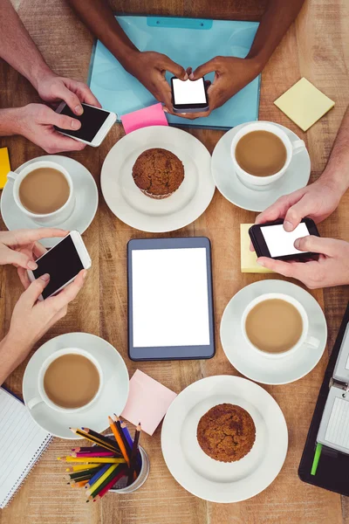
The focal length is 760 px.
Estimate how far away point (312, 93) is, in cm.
133.0
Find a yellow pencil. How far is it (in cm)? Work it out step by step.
Position in the image: (92, 459)
Opposite edges: (57, 458), (124, 460)
Span in the image = √((124 - 57)² + (460 - 458)²) = 67 px
True span ≈ 9.4 cm
Distance from the camera = focal length × true span / span in the image = 760 × 9.4 / 67 = 106.6 cm
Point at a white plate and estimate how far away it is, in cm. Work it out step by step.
Position in the image: (210, 469)
Opposite edges: (176, 396), (269, 484)
Span in the image = √((269 - 176)² + (484 - 396)²) = 128 px
True span ≈ 19.7 cm
Distance from the camera = focal length × true span / span in the image = 760 × 19.7 / 128 = 117.0 cm
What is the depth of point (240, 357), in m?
1.209
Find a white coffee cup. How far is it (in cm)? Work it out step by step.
Position in the image: (304, 320)
Opposite edges: (247, 306), (318, 346)
Span in the image = √((318 - 247)² + (346 - 306)²) = 81 px
True span ≈ 12.4 cm
Distance from the camera = focal length × true span / span in the image = 760 × 12.4 / 81 = 116.3 cm
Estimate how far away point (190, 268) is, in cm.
125.6
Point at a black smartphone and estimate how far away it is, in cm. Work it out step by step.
Position in the image: (282, 240)
Opposite edges: (251, 240), (319, 235)
Span in the image = √((319 - 251)² + (240 - 235)²) = 68 px
True span ≈ 10.7 cm
Distance from the camera = focal length × true span / span in the image = 760 × 10.7 / 68 = 119.6 cm
